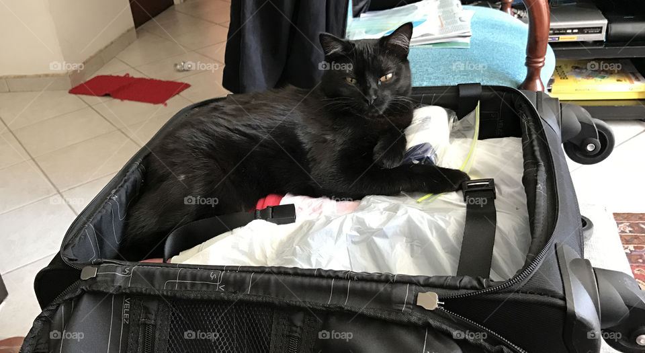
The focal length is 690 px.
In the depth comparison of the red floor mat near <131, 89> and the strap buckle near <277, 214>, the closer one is the strap buckle.
